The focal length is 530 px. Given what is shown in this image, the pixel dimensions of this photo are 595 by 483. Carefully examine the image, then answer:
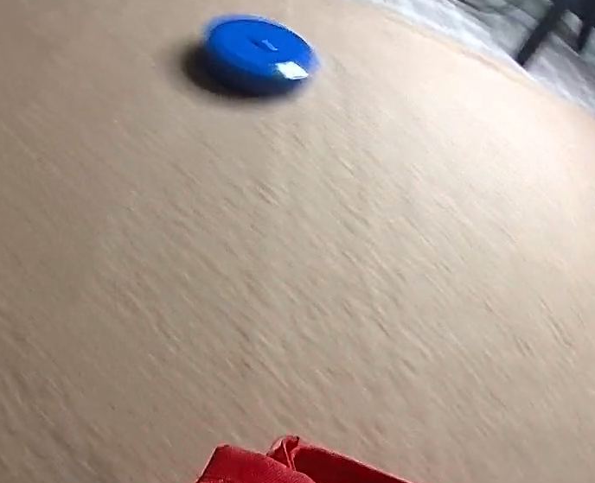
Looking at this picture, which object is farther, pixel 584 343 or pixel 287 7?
pixel 287 7

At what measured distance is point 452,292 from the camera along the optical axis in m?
0.187

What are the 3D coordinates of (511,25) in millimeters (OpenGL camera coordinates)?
(192, 207, -434)

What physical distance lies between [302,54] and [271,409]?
156mm

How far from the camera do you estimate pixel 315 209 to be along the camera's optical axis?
186mm

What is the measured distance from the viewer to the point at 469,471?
0.476ft

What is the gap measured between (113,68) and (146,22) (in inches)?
1.68

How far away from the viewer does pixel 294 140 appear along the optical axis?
0.672 feet

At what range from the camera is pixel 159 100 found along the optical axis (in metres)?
0.194

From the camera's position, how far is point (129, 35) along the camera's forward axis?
215 millimetres

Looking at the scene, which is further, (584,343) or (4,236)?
(584,343)

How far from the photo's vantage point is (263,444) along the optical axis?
0.129m

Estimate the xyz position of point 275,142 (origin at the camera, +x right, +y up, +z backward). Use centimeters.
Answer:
(-0.8, 3.8, -20.0)

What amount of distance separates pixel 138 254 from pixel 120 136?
2.00 inches

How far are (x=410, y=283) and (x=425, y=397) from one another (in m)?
0.042

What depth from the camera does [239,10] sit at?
0.257 meters

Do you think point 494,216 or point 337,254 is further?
point 494,216
